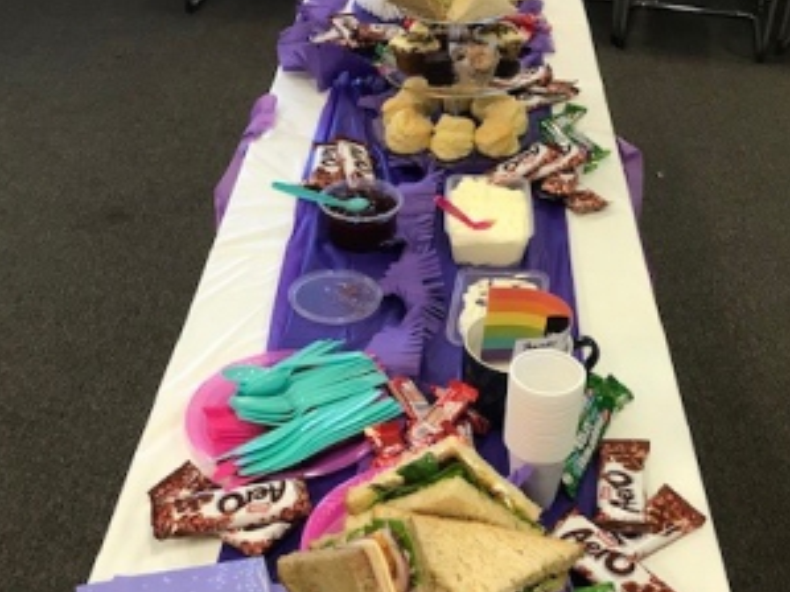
check: width of the paper plate near <223, 395> < 8 centimetres?
Answer: No
For the paper plate near <223, 395> and the white bread slice near <476, 469>, which is farther from the camera?
Answer: paper plate
